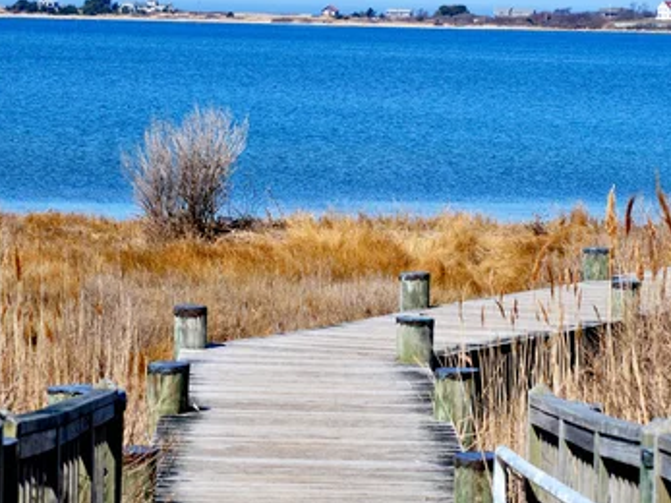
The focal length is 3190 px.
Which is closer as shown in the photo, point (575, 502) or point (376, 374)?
point (575, 502)

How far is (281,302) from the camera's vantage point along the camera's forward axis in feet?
105

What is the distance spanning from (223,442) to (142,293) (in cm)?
1408

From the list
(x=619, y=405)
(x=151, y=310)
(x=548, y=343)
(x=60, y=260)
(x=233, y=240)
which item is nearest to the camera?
(x=619, y=405)

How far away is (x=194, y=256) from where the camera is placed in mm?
39680

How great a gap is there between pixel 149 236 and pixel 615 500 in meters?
37.1

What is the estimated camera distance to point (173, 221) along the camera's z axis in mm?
45618

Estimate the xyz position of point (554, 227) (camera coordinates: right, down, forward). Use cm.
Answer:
(335, -37, 4880)

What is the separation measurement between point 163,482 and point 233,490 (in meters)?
0.42

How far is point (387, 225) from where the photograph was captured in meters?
48.2

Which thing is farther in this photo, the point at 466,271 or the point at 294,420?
the point at 466,271

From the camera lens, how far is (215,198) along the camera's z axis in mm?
46811

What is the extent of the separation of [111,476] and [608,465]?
10.00ft

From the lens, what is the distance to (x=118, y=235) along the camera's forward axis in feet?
152

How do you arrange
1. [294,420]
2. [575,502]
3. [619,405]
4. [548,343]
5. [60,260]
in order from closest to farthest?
1. [575,502]
2. [619,405]
3. [294,420]
4. [548,343]
5. [60,260]

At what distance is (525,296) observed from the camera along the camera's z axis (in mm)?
32227

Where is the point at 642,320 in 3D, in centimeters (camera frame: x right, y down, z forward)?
(151, 34, 1562)

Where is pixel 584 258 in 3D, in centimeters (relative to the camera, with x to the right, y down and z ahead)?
(267, 7, 3411)

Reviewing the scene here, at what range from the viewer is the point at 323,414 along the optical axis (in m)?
20.4

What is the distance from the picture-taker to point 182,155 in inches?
1809

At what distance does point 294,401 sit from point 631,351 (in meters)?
7.77

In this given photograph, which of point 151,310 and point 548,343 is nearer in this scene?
point 548,343

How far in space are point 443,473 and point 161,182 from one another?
28974 millimetres
